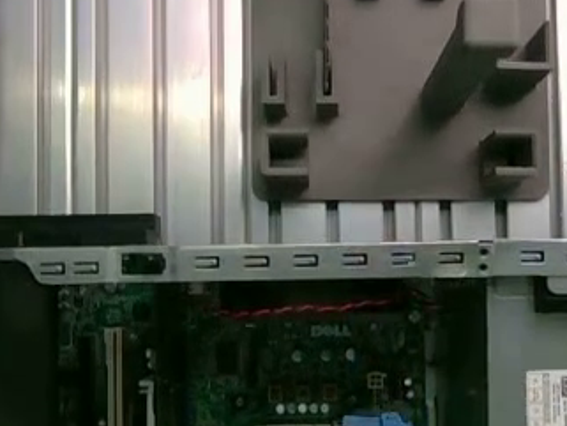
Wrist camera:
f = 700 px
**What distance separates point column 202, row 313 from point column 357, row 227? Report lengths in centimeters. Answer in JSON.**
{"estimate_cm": 12.1}

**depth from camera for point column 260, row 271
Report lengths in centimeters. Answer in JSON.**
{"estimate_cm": 31.4}

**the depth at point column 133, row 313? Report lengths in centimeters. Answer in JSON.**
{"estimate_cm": 46.9}

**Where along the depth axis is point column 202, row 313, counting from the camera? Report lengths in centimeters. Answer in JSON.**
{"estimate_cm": 46.9}

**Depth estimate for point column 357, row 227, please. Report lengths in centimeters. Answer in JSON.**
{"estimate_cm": 48.5}

